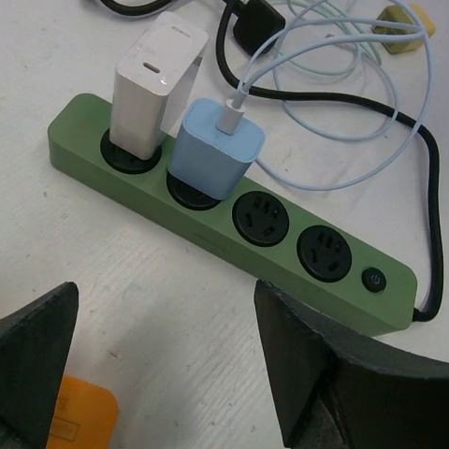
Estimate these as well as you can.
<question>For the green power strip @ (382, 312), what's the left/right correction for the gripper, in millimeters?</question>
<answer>right: 125</answer>
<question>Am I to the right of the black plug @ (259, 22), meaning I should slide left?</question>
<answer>no</answer>
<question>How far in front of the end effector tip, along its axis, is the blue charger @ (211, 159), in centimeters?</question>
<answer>7.1</answer>
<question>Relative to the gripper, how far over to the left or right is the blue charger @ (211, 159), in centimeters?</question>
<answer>right: 2.1</answer>
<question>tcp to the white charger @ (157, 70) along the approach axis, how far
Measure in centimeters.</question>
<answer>8.9</answer>
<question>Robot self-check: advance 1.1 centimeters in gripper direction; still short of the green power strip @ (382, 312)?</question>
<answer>yes</answer>
